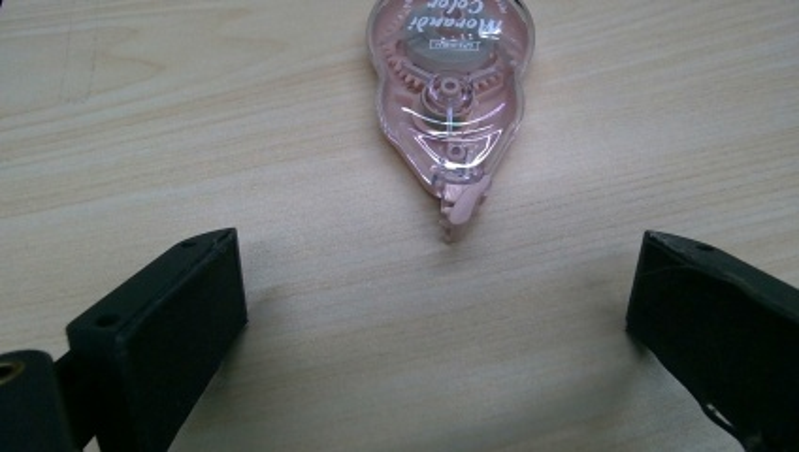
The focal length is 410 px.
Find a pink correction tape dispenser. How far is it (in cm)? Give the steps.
Pixel: (451, 46)
Edges: (381, 119), (519, 119)
Apparent size = 519 - 381 = 138 px
Actual size ~ 3.8 cm
Depth = focal length * actual size / apparent size = 410 * 3.8 / 138 = 11.3 cm
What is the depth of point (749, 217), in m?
0.110
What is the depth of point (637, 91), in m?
0.130
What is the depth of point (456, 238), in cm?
10.5
